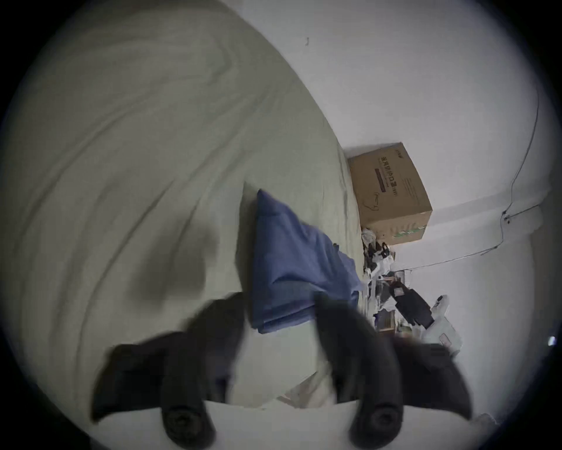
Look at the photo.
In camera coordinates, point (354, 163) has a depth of 119 cm.
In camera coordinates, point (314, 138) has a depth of 50 cm.
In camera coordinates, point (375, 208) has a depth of 96 cm.
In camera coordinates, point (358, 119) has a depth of 89 cm.
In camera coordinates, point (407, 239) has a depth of 110 cm.
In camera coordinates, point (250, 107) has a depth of 23 cm.
